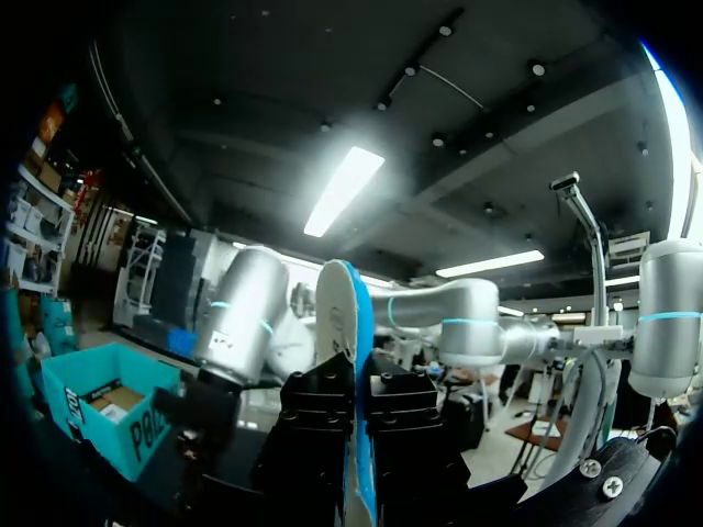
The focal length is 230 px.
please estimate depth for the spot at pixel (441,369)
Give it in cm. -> Around 200.2 cm.
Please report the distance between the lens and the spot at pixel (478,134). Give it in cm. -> Its depth is about 164.6 cm.
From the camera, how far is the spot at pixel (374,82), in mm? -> Approximately 1496 mm.
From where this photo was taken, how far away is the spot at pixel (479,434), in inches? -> Roughly 62.6 in from the viewpoint.
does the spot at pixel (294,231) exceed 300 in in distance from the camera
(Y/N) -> N.
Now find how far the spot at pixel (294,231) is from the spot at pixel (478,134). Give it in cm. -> Just about 391.3 cm.
